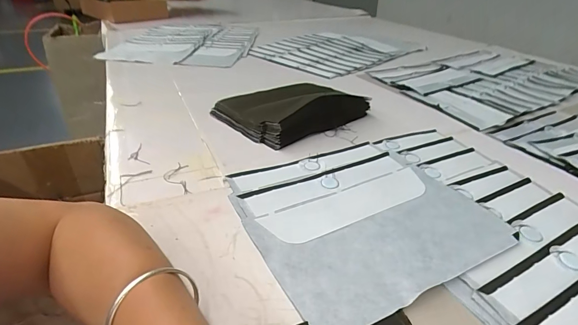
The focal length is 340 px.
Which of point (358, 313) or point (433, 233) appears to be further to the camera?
point (433, 233)

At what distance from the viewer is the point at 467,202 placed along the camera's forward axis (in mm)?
407

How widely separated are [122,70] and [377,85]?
648 millimetres

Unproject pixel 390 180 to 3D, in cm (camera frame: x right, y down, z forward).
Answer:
(13.1, 2.3, 44.0)

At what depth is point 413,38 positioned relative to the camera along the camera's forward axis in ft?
3.692

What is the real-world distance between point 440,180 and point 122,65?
0.813 metres

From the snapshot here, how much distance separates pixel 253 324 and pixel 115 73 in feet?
2.656

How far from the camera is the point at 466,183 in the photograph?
1.470ft

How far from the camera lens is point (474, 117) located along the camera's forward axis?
68.2 centimetres

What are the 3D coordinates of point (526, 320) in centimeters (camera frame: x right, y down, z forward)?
(19.4, 12.9, 27.9)

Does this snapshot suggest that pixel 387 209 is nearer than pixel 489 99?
Yes

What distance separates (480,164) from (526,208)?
102 mm

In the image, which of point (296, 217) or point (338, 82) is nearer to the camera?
point (296, 217)

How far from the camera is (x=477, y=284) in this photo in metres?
0.311

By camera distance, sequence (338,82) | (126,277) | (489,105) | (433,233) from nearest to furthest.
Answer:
(126,277) < (433,233) < (489,105) < (338,82)

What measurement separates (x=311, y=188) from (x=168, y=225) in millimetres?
173

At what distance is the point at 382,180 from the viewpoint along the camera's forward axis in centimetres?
44.2

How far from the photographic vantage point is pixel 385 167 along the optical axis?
46.7 centimetres

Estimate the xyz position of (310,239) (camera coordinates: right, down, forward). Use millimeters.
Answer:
(22, 80, 353)

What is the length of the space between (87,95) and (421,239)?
5.066 ft

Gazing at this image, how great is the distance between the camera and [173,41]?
3.563 feet

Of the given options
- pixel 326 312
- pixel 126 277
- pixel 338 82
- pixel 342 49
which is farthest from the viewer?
pixel 342 49

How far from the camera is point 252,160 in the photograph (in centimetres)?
57.2
